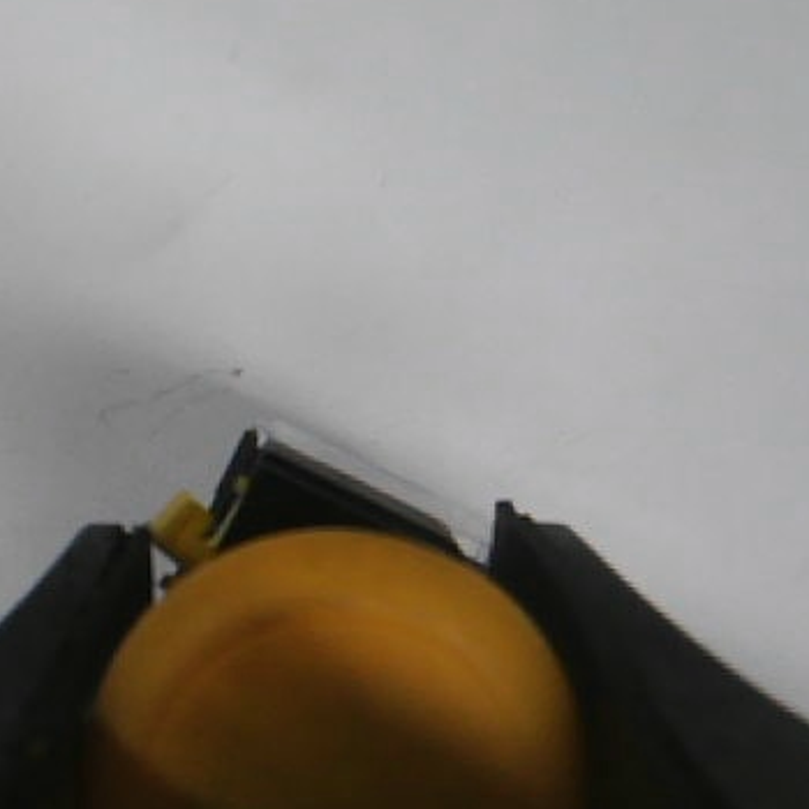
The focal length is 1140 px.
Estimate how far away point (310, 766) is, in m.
0.085
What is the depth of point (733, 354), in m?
0.200
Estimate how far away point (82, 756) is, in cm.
8.3
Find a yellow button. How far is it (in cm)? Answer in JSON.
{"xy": [336, 745], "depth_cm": 8.6}
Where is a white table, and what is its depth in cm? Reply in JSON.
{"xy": [500, 160], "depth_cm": 19.4}
